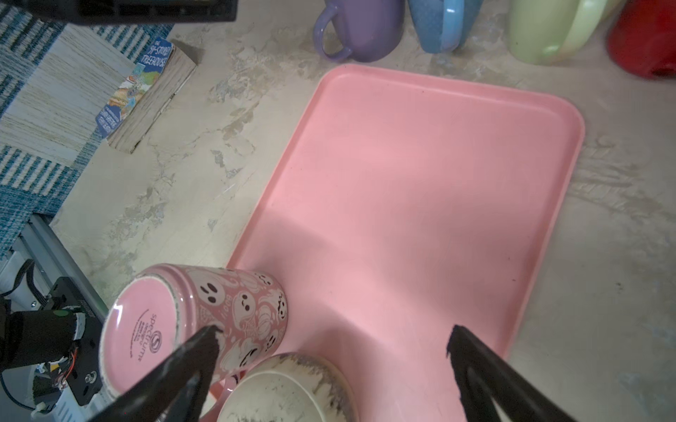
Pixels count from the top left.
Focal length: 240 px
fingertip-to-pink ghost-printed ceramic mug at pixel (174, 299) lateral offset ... 0.10 meters to the left.
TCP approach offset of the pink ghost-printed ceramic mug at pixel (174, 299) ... 0.05 meters.
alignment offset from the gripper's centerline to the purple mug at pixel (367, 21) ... 0.04 meters to the right, 0.14 meters up.
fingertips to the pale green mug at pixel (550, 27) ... 0.18 meters to the right, 0.12 meters up, 0.17 meters forward.
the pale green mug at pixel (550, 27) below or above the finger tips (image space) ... Above.
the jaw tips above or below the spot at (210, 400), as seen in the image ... Above.
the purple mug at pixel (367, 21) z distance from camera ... 0.25 meters.
